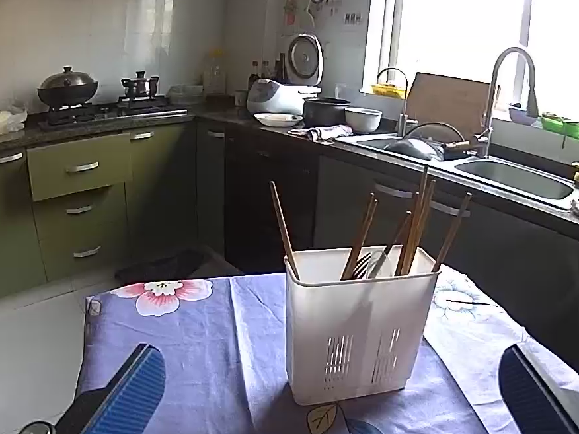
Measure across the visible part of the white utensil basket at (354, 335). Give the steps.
Physical size ≈ 13.8 cm
Edge pixels: (285, 328), (425, 321)
Size in the image = √((425 − 285)² + (328 − 321)²) = 140 px
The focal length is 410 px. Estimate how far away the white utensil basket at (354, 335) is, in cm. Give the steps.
Depth = focal length × physical size ÷ size in the image = 410 × 13.8 ÷ 140 = 40.4 cm
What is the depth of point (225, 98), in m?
2.33
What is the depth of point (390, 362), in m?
0.41
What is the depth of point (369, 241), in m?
1.28
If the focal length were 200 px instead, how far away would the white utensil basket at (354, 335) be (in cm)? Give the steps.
Depth = focal length × physical size ÷ size in the image = 200 × 13.8 ÷ 140 = 19.7 cm
